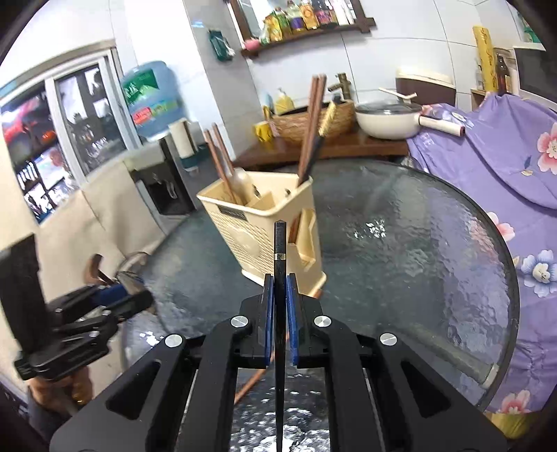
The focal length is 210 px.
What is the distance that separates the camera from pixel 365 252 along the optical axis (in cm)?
32.1

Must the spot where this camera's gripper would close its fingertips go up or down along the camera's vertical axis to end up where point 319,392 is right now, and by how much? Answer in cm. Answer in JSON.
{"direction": "down", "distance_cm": 14.2}

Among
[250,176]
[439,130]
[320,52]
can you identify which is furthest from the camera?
[320,52]

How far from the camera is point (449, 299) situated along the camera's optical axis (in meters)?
0.201

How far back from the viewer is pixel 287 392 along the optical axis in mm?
183

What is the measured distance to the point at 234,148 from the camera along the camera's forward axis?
3.401 ft

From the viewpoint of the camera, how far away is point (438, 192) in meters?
0.378

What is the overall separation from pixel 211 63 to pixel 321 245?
1.035 m

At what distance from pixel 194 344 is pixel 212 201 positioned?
0.657ft

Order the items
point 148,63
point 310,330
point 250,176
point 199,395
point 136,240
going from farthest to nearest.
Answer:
point 136,240, point 148,63, point 250,176, point 310,330, point 199,395

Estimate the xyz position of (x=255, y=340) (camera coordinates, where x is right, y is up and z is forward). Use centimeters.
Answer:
(-0.8, -4.1, 6.9)

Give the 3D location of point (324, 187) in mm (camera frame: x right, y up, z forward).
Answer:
(118, 94, 529)

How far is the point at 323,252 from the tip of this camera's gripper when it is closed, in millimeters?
231

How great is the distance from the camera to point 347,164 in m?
0.614

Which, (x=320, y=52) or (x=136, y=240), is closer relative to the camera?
(x=320, y=52)

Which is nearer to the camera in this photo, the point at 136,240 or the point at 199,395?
the point at 199,395

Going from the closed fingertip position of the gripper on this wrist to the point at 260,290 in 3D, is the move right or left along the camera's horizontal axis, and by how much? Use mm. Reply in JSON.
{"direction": "left", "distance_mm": 29}

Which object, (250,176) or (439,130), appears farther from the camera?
(439,130)

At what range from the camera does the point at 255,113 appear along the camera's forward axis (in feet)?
3.824

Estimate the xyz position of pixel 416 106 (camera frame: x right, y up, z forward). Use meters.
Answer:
(0.526, 0.448, 0.594)

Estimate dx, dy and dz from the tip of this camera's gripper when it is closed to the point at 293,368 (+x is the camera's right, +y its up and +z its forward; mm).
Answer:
(17, -128, 77)

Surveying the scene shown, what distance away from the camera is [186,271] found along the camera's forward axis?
40.6 cm

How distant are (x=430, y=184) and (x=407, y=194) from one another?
0.277 ft

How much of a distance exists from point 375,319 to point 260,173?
0.238m

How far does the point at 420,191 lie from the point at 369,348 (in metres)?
0.463

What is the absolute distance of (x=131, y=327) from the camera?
1.001 ft
